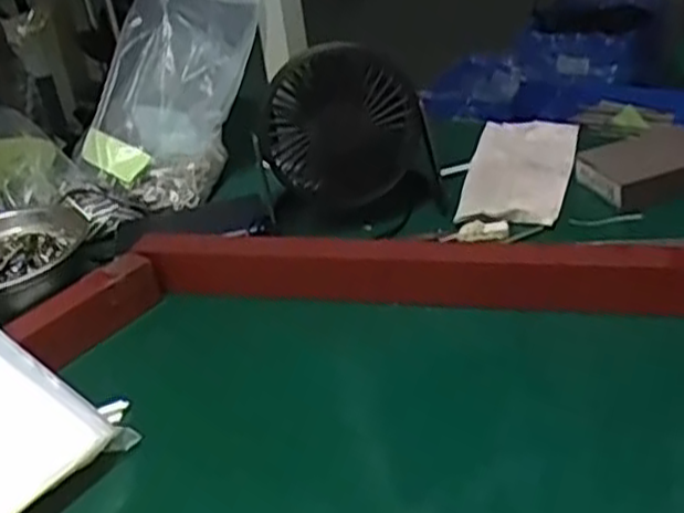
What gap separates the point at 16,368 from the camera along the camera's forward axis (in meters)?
0.500

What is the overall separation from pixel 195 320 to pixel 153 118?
0.248 m

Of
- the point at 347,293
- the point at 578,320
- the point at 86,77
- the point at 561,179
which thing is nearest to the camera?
the point at 578,320

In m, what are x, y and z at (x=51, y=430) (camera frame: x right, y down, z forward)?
(-0.166, 0.099, 0.481)

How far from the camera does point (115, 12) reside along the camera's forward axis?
849mm

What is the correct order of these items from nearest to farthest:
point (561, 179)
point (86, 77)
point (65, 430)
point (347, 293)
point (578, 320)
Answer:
point (65, 430), point (578, 320), point (347, 293), point (561, 179), point (86, 77)

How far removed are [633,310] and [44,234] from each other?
45.3 cm

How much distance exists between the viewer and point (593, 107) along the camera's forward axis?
6.164 feet

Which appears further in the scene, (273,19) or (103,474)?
(273,19)

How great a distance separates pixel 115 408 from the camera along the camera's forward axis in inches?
21.07

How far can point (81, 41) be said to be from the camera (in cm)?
89.5

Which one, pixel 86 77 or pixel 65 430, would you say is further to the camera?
pixel 86 77

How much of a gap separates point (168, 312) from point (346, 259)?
0.152 m

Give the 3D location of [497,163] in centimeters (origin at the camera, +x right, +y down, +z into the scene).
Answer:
(13.8, -8.3, 74.8)

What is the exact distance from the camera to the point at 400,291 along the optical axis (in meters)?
0.584

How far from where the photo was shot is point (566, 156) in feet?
2.395

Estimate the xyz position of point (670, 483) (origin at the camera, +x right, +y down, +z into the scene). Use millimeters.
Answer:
(161, 111, 412)

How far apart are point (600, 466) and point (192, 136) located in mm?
505

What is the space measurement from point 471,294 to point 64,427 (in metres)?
0.268

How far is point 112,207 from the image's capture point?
0.750m

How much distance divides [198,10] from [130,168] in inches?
6.13

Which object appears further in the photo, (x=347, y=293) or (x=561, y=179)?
(x=561, y=179)

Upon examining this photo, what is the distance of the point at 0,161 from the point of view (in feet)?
2.413
